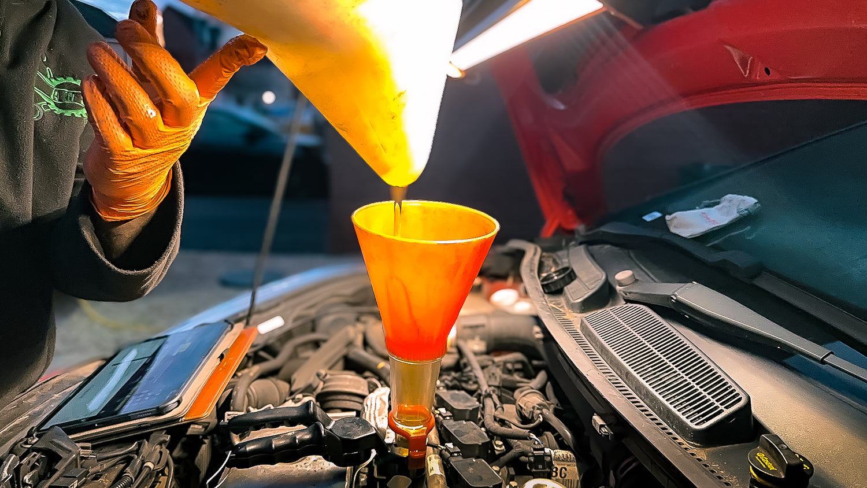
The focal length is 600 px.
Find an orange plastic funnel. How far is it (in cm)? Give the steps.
Position in the image: (419, 294)
Endpoints: (409, 455), (428, 203)
Size in pixels = sqrt((428 - 409)**2 + (455 - 203)**2) = 253 px
Real size ~ 24.7 cm
Depth = focal length * real size / size in pixels = 600 * 24.7 / 253 = 58.6 cm
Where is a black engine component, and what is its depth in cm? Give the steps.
Position in the image: (312, 443)
Endpoints: (230, 455), (380, 437)
Size in pixels = sqrt((380 - 230)**2 + (455 - 437)**2) = 151 px
Real size ~ 15.3 cm
Depth = focal length * real size / size in pixels = 600 * 15.3 / 151 = 60.8 cm
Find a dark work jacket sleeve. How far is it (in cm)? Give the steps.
Position in the image: (91, 255)
Endpoints: (53, 269), (180, 228)
Size in pixels = sqrt((180 - 53)**2 + (269 - 228)**2) = 133 px
Real size ~ 14.7 cm
Depth = focal length * real size / size in pixels = 600 * 14.7 / 133 = 66.3 cm
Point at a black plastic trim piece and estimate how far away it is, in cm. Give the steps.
Position in the image: (585, 281)
Endpoints: (580, 245), (589, 310)
Size in pixels = sqrt((589 - 580)**2 + (310 - 245)**2) = 66 px
Real size ~ 9.7 cm
Depth = focal length * real size / size in pixels = 600 * 9.7 / 66 = 88.2 cm
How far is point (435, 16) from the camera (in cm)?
54.6
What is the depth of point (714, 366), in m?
0.648
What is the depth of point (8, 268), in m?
0.691
